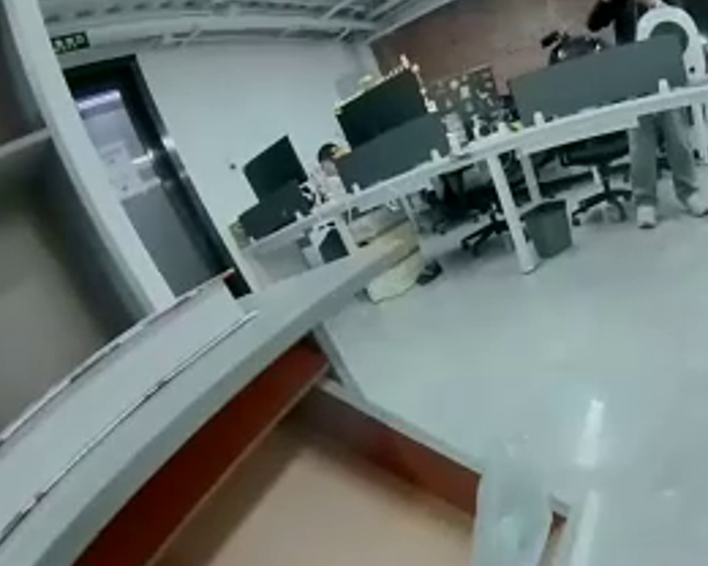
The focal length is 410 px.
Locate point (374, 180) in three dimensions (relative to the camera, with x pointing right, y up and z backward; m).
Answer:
(0.109, 0.619, -2.580)

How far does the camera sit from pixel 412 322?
234.8cm

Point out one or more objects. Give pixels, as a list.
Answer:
- thin clear plastic slip [513,542]
- grey tabletop [102,406]

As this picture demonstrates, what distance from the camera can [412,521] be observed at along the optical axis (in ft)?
0.846

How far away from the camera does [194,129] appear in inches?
142.21

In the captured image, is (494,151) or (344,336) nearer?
(494,151)

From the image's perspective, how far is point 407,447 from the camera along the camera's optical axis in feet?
0.873

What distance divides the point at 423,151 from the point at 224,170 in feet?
6.867

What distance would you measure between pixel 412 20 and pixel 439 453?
5391mm

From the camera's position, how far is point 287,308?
0.267 m

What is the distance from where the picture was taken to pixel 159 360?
0.249 meters

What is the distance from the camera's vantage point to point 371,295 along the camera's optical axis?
3.111 meters

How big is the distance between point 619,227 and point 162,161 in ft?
11.234

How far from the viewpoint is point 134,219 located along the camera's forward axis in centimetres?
318.8

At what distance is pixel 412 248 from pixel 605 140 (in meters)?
1.560

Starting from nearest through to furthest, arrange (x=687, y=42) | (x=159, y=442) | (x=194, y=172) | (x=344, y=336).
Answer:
(x=159, y=442) < (x=687, y=42) < (x=344, y=336) < (x=194, y=172)

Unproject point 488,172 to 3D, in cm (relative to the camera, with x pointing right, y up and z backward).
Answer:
(96.1, 86.1, -301.2)

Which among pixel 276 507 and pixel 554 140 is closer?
pixel 276 507
